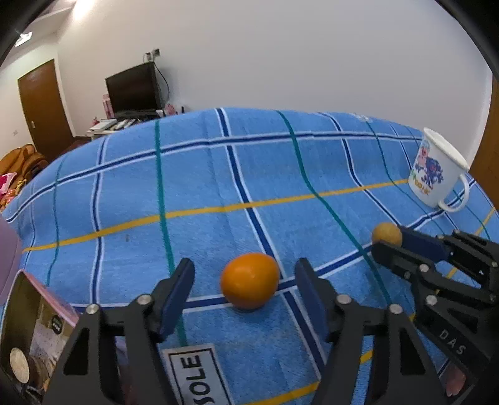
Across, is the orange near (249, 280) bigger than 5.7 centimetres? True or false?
false
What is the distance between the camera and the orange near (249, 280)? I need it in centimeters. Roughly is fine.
~11 centimetres
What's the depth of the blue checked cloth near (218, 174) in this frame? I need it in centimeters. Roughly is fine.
~19 centimetres
